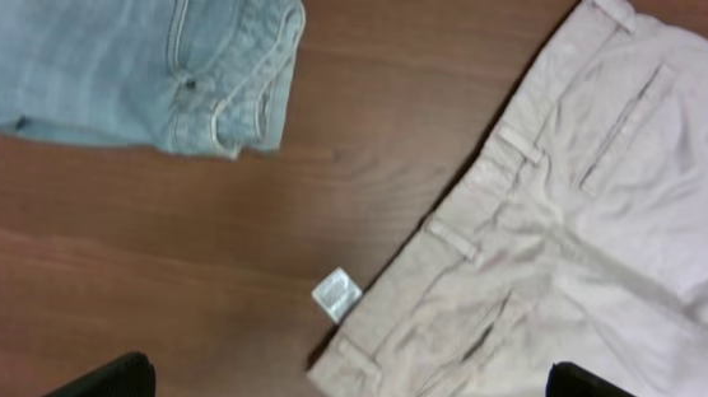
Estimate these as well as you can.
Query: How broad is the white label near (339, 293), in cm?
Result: 3.8 cm
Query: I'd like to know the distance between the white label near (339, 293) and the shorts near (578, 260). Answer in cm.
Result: 22.6 cm
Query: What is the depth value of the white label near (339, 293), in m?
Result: 0.384 m
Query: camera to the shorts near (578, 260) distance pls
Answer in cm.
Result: 38.6 cm
